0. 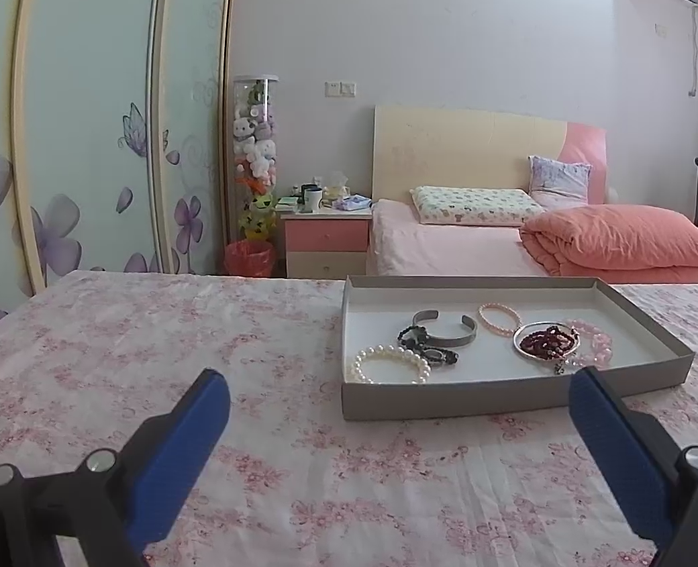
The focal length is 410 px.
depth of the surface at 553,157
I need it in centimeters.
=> 217
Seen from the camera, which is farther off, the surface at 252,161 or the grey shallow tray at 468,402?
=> surface at 252,161
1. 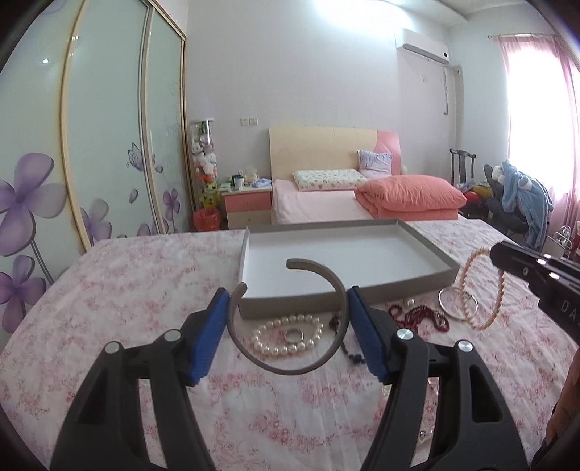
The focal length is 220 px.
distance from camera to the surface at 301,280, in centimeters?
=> 32
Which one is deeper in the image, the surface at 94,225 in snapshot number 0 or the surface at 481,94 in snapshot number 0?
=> surface at 481,94 in snapshot number 0
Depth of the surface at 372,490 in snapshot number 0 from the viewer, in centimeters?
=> 23
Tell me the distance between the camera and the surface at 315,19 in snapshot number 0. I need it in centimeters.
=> 199
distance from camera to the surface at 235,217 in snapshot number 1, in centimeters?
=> 207
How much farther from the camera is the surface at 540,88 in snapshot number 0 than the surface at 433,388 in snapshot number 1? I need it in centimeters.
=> 195
